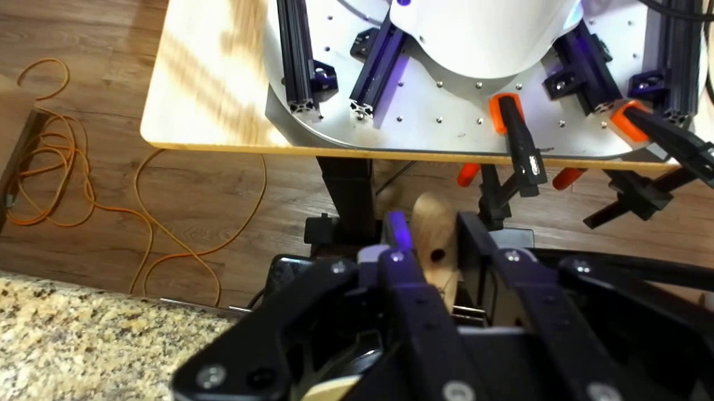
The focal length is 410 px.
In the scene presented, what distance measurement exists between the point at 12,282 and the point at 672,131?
26.28 inches

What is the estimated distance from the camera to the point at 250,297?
50.37 inches

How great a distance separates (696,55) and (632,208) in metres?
0.173

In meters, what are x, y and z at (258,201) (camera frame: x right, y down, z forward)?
(-0.325, 0.004, 1.359)

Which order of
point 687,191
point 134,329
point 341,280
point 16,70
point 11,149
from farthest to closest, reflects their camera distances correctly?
point 16,70 > point 11,149 > point 687,191 > point 134,329 > point 341,280

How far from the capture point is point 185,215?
1358 mm

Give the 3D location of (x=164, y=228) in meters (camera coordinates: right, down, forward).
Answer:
(-0.629, 0.090, 1.351)

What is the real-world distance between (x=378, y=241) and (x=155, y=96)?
86.0 centimetres

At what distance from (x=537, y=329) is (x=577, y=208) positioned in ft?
4.519

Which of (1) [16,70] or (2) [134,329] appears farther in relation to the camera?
(1) [16,70]

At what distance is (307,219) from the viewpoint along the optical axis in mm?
1262

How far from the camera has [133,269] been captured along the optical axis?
1.321 meters

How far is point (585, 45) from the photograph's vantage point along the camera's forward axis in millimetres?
404

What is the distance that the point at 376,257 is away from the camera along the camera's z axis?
140mm

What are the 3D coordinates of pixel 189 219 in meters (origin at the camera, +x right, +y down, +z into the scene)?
(-0.548, 0.061, 1.354)

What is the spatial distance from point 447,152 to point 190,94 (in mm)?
282

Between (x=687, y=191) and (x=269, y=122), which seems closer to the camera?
(x=269, y=122)

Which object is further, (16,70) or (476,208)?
(16,70)

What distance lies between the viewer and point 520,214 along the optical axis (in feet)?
4.274

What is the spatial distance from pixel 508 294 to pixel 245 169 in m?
1.357

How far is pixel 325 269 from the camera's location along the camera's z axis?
11.8cm

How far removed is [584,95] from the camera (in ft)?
1.329

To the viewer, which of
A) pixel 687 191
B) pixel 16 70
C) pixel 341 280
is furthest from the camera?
pixel 16 70
